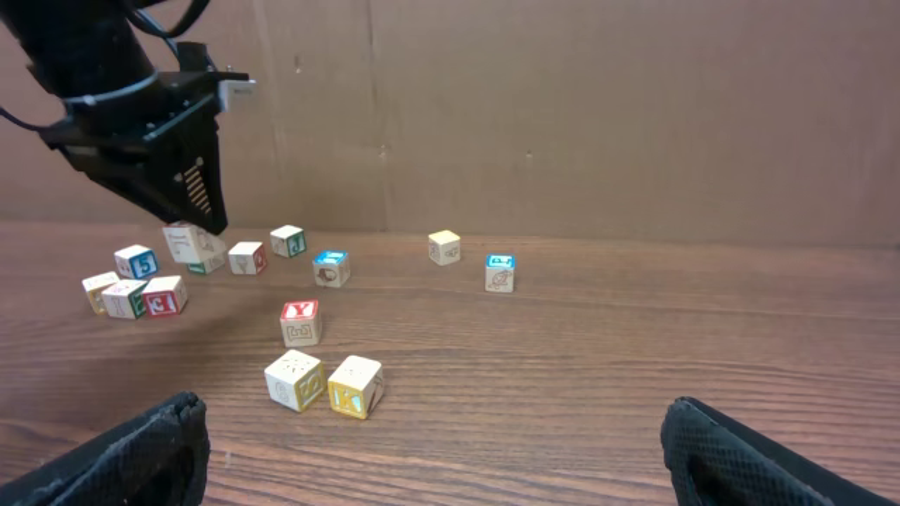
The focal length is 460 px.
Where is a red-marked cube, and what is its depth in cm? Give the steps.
Location: (163, 294)
Edges: (163, 277), (167, 316)
Size in pixels = √((167 - 163)² + (316 - 277)²) = 39 px
Real size ≈ 4.0 cm
Depth = focal length × real size / size in pixels = 460 × 4.0 / 39 = 47.2 cm
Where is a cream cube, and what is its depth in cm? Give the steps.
Location: (296, 373)
Edges: (275, 399), (316, 359)
Size in pixels = √((316 - 275)² + (399 - 359)²) = 57 px
Real size ≈ 4.3 cm
Depth = focal length × real size / size in pixels = 460 × 4.3 / 57 = 34.7 cm
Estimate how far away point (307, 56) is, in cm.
56.3
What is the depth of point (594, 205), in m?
0.601
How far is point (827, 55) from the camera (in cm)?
49.3
